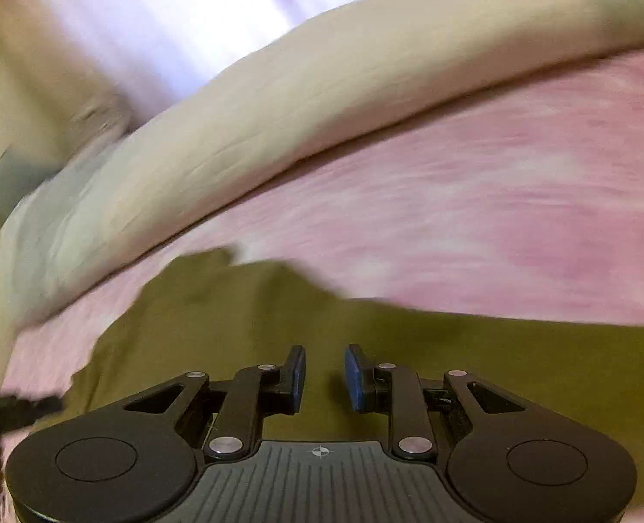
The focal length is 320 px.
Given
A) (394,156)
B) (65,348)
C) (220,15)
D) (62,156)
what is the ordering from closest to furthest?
(394,156), (65,348), (220,15), (62,156)

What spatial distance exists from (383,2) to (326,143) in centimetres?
33.4

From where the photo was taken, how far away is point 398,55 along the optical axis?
0.29m

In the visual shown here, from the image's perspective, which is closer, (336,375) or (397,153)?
(336,375)

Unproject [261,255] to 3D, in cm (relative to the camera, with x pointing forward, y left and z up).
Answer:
(32.3, 6.1, 0.7)

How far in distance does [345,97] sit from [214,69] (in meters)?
1.25

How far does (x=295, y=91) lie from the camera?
1.119 feet

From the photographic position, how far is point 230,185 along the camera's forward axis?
38.5cm

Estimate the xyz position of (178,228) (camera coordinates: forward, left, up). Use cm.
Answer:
(43.4, 20.7, 4.9)

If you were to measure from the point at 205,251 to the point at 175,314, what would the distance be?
8.1cm

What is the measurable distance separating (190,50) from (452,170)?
1401 millimetres

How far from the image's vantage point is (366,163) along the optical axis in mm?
333

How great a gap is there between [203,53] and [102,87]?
0.56 metres

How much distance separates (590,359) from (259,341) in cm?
23.2

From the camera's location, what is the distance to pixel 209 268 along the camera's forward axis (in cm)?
32.9

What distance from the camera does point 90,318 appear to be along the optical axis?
46.2cm

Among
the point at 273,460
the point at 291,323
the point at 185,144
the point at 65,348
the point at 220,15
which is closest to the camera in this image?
the point at 273,460

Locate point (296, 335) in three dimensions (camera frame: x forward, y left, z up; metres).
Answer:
(0.231, 0.019, -0.054)

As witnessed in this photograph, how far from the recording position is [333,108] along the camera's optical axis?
323mm

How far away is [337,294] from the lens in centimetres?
24.6

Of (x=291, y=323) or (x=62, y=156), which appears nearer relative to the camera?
(x=291, y=323)

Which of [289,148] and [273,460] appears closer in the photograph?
[273,460]

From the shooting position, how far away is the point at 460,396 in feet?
0.24
